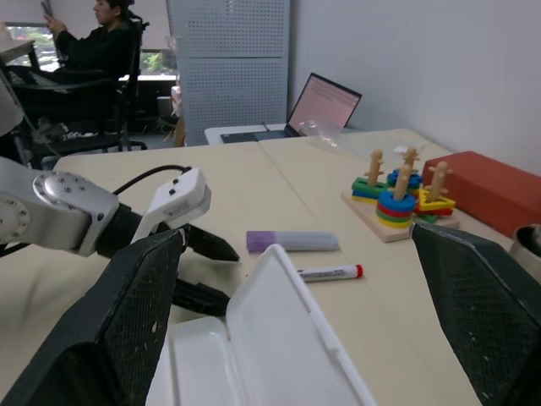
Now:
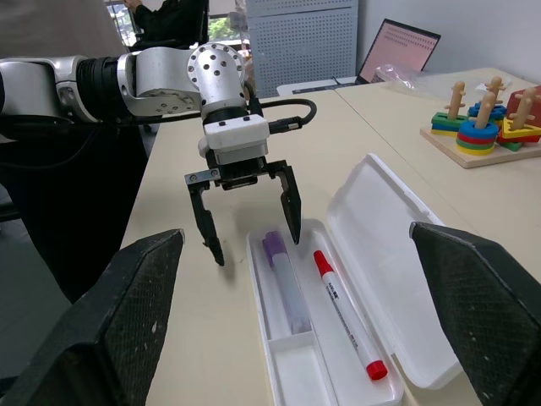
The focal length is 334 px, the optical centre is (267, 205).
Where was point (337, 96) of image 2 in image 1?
[260, 151]
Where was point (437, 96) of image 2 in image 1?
[358, 156]
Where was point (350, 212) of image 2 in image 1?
[253, 316]
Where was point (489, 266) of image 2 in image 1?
on the gripper
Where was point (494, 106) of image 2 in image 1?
[411, 176]
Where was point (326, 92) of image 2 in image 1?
[250, 145]
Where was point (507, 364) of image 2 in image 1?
on the gripper
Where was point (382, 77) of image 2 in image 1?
[305, 132]
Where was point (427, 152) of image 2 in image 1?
[347, 221]
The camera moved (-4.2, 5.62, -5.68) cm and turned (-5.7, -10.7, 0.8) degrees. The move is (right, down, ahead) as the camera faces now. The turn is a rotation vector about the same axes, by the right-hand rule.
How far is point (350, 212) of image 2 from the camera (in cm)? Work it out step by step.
Same point in image 1: (253, 316)
Lens distortion: small
Without the rotation = (253, 316) rotated by (5.7, 10.7, -0.8) degrees = (317, 281)
Disparity in y = 281 - 212 = 69 px
Pixels from centre = 281 - 205 = 76 px
Depth = (focal length · move down - pixels from centre · move ahead) / disparity = (334 · 5.62 - 76 · (-5.68)) / 69 = (1877.08 - (-431.68)) / 69 = 2308.76 / 69 = 33.5 cm
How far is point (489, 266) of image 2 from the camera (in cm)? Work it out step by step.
Same point in image 1: it moves with the camera, so can't triangulate
Depth by eye ≈ 6.8 cm
